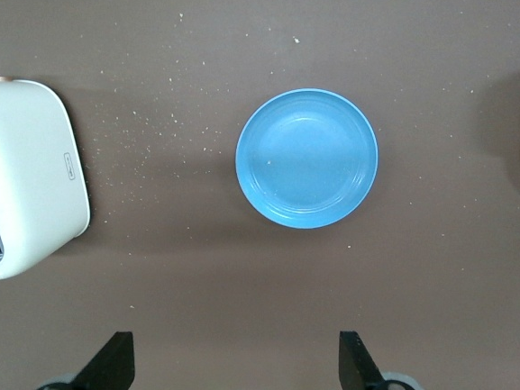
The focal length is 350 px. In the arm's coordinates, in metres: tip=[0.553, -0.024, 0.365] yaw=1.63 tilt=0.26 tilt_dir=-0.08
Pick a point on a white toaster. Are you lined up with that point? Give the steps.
White toaster: pixel (29, 208)
Going straight down, the gripper lands at: (261, 165)
Offset right in the image ≈ -0.260 m
Offset up in the image ≈ -0.015 m
Image right, in the arm's axes = (cos(yaw), sin(yaw)) = (cos(1.63), sin(1.63)) = (-0.059, 0.998)
Image up, in the arm's axes = (-sin(yaw), cos(yaw)) = (-0.998, -0.059)
Move = offset right * image right + offset up * image up = -0.260 * (-0.059, 0.998) + (-0.015) * (-0.998, -0.059) = (0.030, -0.259) m
Target = tip + move = (0.553, -0.024) + (0.030, -0.259) = (0.583, -0.283) m
Distance to move = sqrt(0.030^2 + (-0.259)^2) = 0.261 m
Lined up (within 0.02 m)? 0.261 >= 0.02, so no
